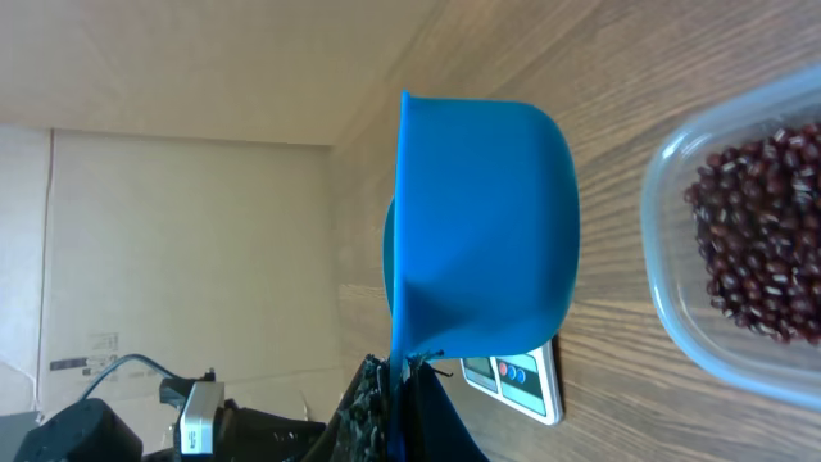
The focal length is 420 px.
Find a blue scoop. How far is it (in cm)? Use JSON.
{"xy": [482, 220], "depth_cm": 9.7}
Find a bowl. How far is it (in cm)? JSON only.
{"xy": [774, 370], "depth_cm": 15.9}
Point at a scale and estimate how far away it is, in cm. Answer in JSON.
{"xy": [517, 379], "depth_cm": 38.6}
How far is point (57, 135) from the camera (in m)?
0.866
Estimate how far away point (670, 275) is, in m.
0.192
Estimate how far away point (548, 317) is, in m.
0.104
